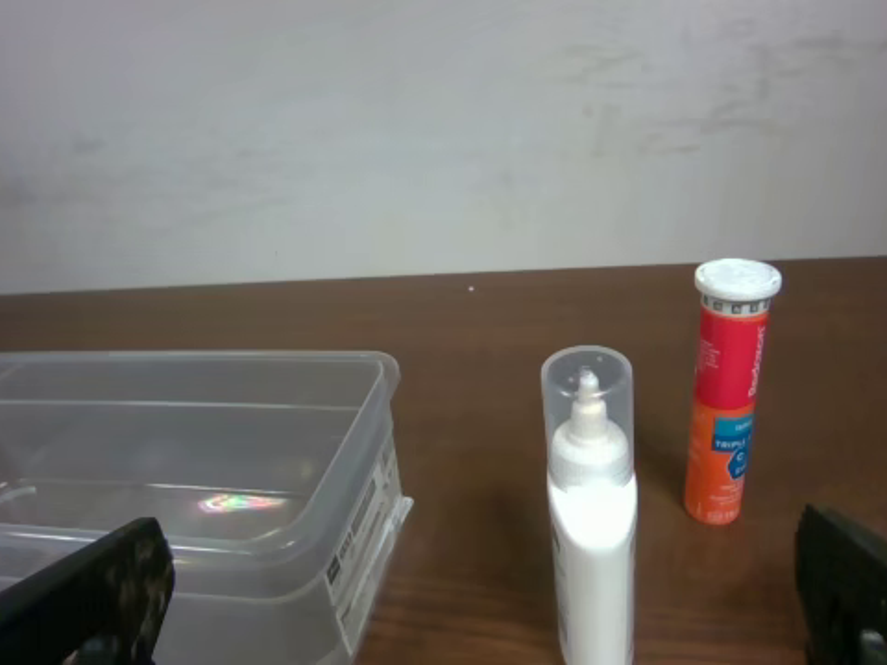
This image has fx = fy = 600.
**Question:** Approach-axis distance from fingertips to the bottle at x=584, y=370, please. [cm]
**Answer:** About 10.9 cm

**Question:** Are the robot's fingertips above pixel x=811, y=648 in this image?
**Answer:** Yes

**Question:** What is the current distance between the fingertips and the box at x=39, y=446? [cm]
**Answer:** About 41.3 cm

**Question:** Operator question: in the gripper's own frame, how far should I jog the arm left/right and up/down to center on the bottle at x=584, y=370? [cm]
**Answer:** Right 4.2 cm and down 2.6 cm

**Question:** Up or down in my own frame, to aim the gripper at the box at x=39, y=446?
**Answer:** Down

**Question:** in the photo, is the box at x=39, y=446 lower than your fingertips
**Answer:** No

